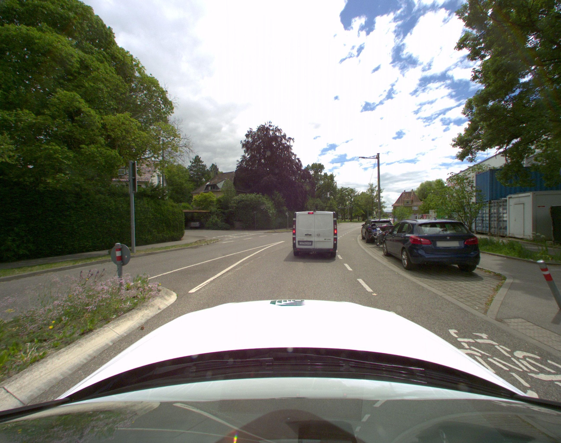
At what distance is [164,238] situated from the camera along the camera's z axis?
51.9 ft

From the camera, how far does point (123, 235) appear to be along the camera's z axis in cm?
1315

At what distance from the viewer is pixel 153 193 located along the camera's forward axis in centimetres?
1558

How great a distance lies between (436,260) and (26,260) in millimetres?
16059

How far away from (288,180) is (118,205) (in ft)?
107

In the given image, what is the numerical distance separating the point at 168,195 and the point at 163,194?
0.47 meters

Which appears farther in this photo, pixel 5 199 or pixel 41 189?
pixel 41 189

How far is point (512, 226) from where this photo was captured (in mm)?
14283

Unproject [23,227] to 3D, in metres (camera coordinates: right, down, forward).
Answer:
(-11.36, 0.29, 9.12)

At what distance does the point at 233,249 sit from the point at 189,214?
27.3 metres

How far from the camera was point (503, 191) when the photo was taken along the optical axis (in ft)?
54.5

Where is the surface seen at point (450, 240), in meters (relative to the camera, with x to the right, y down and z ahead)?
(4.59, 0.55, 5.81)

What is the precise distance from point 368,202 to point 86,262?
82.7 feet

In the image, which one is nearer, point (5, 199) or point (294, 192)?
point (5, 199)

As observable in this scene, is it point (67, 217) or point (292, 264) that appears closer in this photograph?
point (292, 264)

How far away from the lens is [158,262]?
8051mm

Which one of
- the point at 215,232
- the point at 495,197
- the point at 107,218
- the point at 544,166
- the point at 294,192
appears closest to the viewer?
the point at 544,166

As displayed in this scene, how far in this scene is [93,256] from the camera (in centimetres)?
1000

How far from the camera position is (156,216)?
49.8 ft

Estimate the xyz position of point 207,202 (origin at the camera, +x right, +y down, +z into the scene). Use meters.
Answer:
(-12.46, -2.83, 34.01)

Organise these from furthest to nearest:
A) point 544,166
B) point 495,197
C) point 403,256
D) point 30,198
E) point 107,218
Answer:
1. point 495,197
2. point 107,218
3. point 30,198
4. point 544,166
5. point 403,256

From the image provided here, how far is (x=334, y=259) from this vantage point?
27.6 feet

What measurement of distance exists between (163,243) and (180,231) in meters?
2.02
